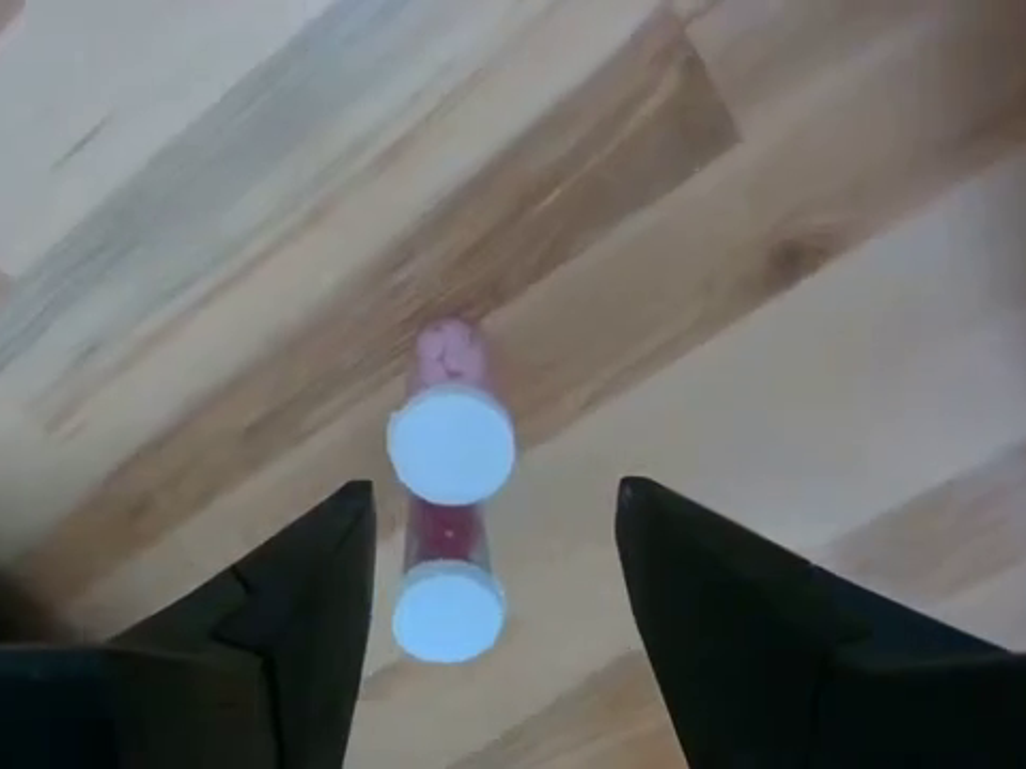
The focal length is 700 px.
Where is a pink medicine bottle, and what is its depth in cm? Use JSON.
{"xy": [452, 434], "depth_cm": 13.3}
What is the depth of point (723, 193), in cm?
18.4
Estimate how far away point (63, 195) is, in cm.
18.6
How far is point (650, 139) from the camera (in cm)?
17.9
